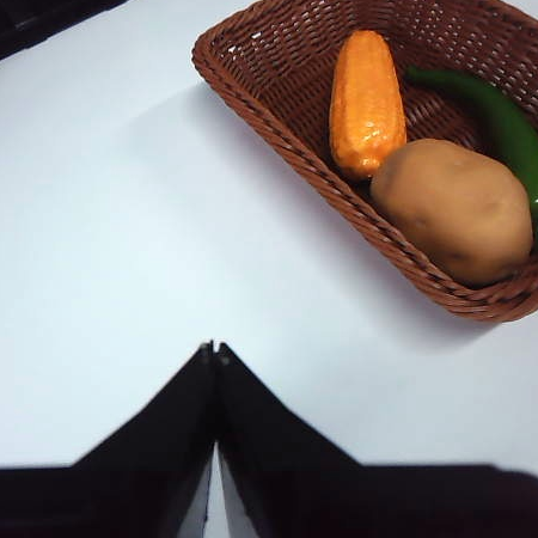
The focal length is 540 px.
Which is the closer of the two, the dark green cucumber at column 499, row 132 or the tan potato at column 453, row 209?
The tan potato.
How wide should I open the fingers to get around the orange corn at column 364, row 101?
4.7cm.
Which one is less deep in the scene, the orange corn at column 364, row 101 or the brown wicker basket at column 277, row 48?
The orange corn.
